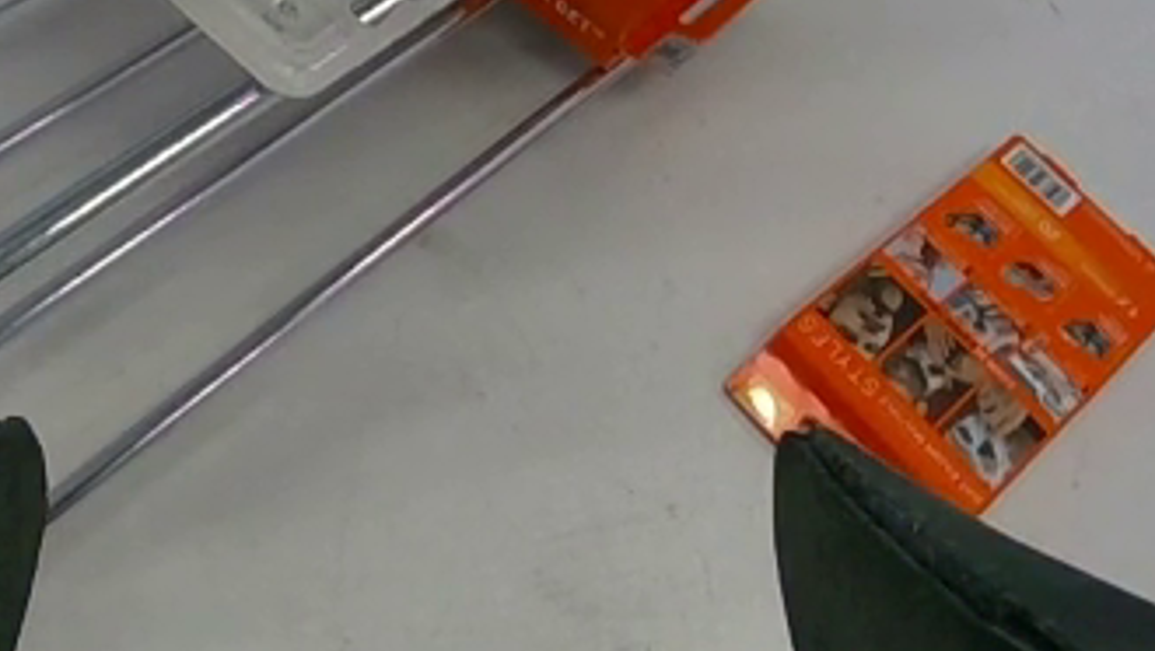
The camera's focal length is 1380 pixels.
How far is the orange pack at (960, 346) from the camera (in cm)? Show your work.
Physical size ≈ 9.6 cm
Edge pixels: (871, 257), (1052, 438)
Size in the image = sqrt((1052 - 871)^2 + (438 - 257)^2) = 256 px
Depth = focal length * physical size / size in the image = 1380 * 9.6 / 256 = 51.8 cm
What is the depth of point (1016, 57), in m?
0.662
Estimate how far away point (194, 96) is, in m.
0.536
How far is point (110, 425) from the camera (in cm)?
46.2
